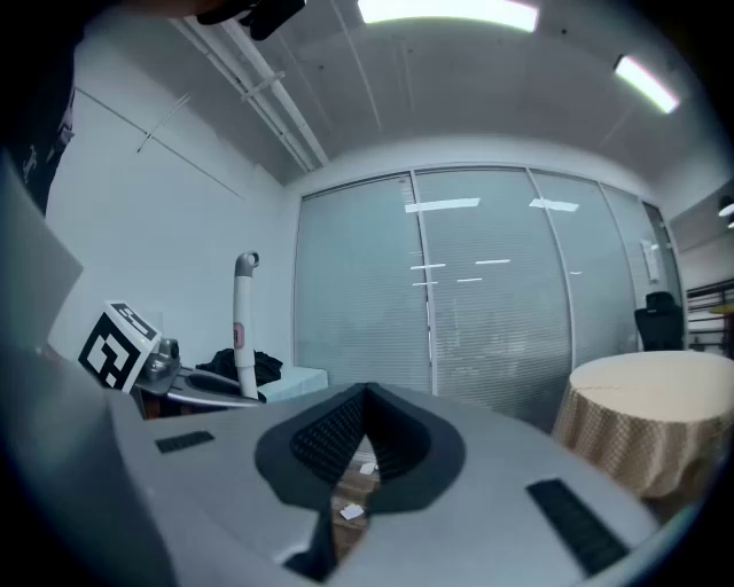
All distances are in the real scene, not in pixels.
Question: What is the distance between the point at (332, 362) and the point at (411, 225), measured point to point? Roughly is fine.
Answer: Approx. 119 centimetres.

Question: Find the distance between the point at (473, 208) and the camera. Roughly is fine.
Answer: Approx. 111 centimetres.

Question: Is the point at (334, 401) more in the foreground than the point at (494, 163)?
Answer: Yes.

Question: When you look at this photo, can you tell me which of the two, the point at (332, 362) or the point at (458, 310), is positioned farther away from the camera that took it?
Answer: The point at (332, 362).

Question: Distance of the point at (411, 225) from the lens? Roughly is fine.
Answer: Approx. 123 centimetres.

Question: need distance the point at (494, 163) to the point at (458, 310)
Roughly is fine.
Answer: Approx. 131 centimetres.

